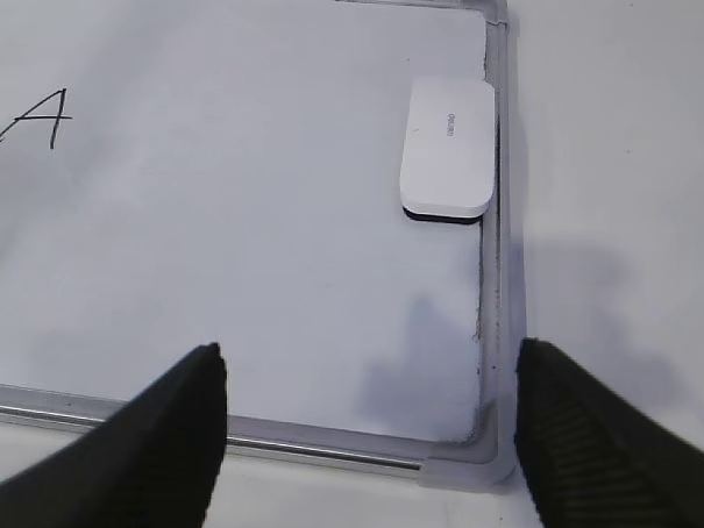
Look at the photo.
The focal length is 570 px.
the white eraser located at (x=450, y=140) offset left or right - 6 centimeters to the right.
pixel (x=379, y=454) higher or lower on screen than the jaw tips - Lower.
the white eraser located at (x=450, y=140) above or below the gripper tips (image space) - Above.
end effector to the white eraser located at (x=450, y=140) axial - 30 centimeters.
